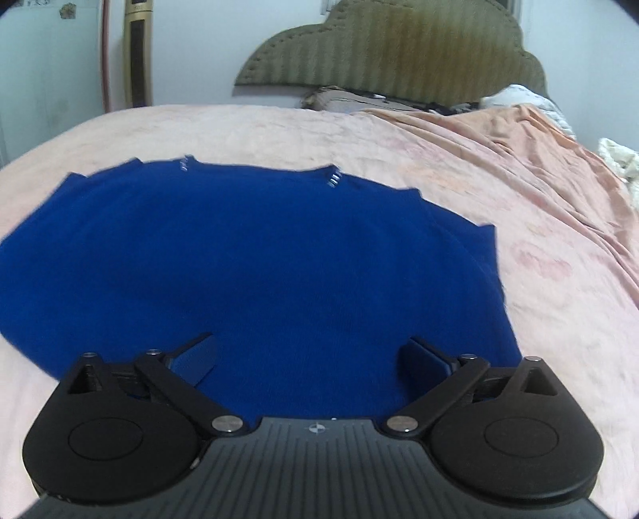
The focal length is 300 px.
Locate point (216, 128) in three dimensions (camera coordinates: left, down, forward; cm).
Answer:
(17.1, -23.6, 44.8)

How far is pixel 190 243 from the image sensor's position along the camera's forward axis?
0.18 metres

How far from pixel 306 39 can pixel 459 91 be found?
842mm

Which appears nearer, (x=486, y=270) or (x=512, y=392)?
(x=512, y=392)

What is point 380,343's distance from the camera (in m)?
0.14

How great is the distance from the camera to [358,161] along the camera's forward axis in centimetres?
36.5

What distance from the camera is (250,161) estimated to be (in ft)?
1.13

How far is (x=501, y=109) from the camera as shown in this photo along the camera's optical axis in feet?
1.89

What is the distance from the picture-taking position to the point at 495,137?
0.54 meters

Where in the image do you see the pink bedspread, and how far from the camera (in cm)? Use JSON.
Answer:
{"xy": [399, 144], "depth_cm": 46.7}

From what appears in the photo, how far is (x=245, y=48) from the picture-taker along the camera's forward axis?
1.09m

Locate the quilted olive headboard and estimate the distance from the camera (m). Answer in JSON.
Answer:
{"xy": [399, 52], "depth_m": 1.125}

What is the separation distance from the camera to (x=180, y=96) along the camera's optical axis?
1.20 metres

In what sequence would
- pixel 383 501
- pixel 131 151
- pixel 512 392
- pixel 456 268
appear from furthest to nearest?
pixel 131 151, pixel 456 268, pixel 512 392, pixel 383 501

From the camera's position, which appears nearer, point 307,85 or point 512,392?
point 512,392

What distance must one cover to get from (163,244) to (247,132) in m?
0.33

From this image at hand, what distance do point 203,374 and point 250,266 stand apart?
0.07m

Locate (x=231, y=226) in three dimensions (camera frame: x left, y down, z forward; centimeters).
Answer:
(5.9, -2.8, 19.8)

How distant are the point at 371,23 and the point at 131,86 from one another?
112.1 centimetres
